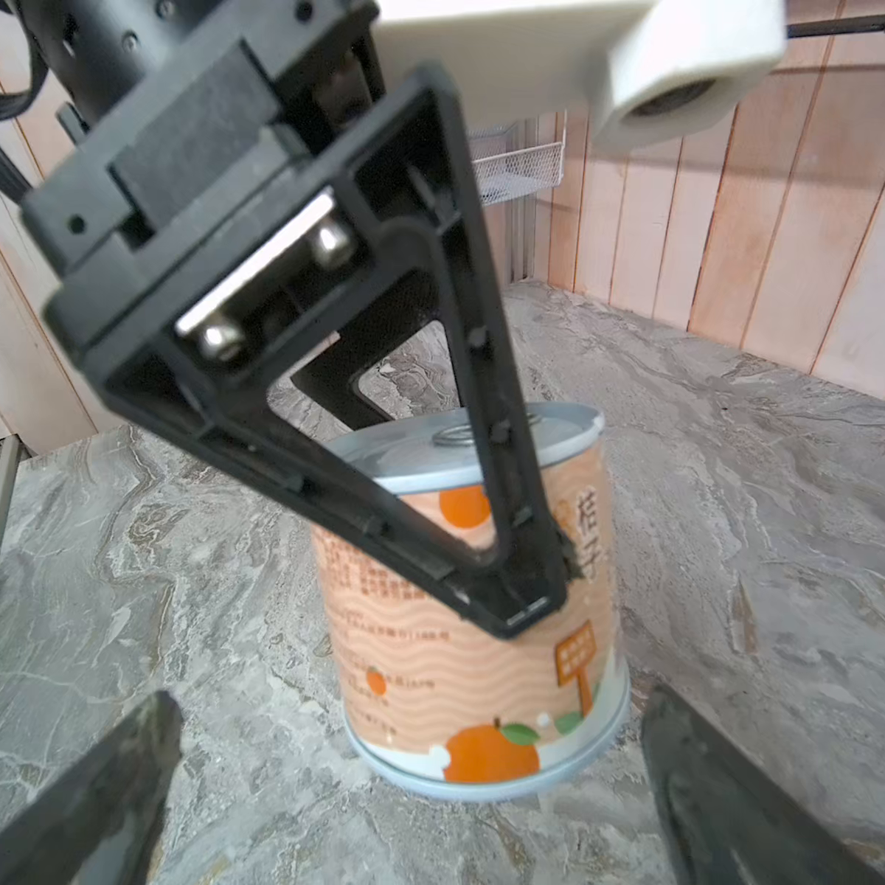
Which way, and how far, should the hand shift sideways to be centered on the orange-labelled can near (x=470, y=682), in cm? Count right as positive. 1.3
What's the vertical misalignment between the gripper heading and the orange-labelled can near (x=470, y=682), seen in the wrist cam, in cm? Use signs: + is down. -0.5
